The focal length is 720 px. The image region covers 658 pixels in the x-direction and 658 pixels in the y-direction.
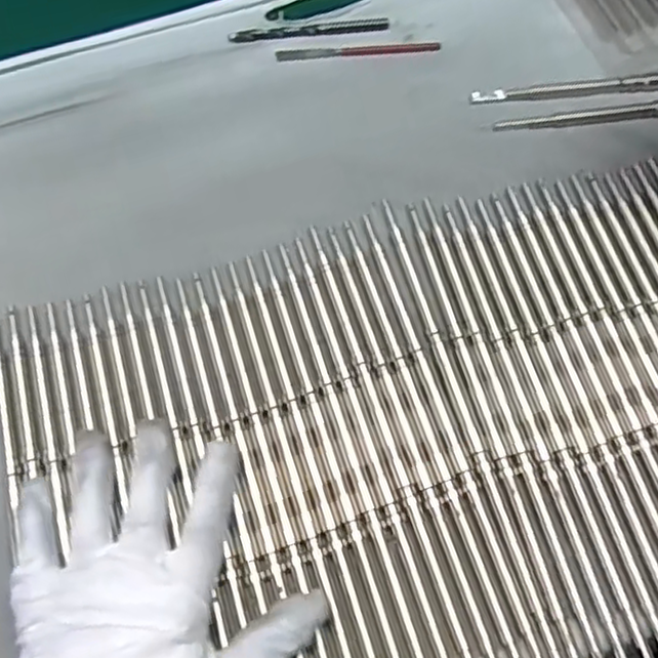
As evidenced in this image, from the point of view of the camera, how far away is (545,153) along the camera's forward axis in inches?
17.55

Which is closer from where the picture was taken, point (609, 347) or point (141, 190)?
point (609, 347)

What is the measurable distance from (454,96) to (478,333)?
16.7cm

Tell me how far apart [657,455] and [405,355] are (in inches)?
5.17

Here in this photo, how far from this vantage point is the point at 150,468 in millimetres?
330

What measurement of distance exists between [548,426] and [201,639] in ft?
0.63

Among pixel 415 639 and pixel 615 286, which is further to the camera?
pixel 615 286

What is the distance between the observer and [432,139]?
0.45 meters

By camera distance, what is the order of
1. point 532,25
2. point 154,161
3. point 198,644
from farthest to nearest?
point 532,25, point 154,161, point 198,644

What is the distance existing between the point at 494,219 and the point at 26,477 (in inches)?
11.28

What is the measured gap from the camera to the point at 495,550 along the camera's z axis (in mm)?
339

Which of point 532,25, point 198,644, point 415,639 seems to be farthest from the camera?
point 532,25

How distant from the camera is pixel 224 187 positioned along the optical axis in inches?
16.75

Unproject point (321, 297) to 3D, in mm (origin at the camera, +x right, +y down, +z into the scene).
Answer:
(-4, -17, 391)

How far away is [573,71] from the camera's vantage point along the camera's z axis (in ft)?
1.56

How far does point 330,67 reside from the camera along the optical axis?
0.47 metres

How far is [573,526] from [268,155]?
266 millimetres

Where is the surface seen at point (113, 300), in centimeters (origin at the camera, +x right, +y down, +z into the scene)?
(-11.7, -1.5, 38.6)

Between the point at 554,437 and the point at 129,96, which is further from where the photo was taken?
the point at 129,96

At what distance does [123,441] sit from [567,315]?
241 mm

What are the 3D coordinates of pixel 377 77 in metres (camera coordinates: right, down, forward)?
(0.031, -0.163, 0.466)

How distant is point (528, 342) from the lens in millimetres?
385

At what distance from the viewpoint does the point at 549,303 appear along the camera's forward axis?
39.6 centimetres
